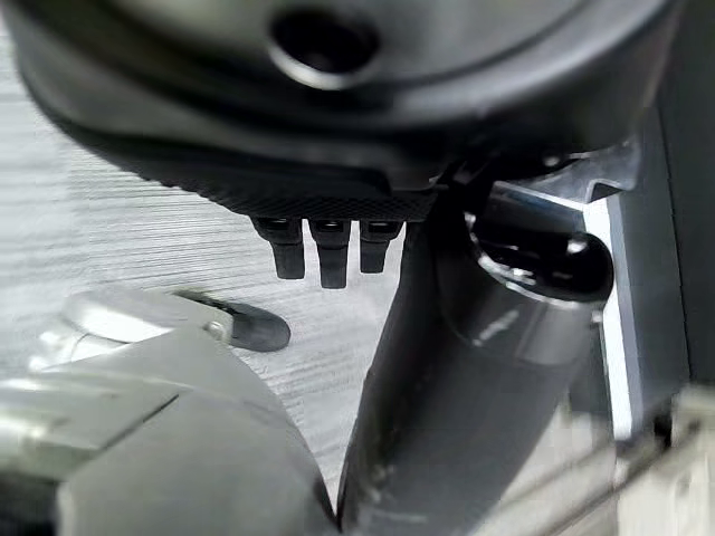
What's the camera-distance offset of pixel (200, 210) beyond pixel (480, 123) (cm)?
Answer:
50.8
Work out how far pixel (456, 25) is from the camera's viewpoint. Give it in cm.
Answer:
4.2
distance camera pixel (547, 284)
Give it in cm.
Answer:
6.2
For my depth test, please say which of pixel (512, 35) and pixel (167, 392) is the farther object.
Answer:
pixel (167, 392)
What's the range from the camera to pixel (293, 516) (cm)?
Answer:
11.7
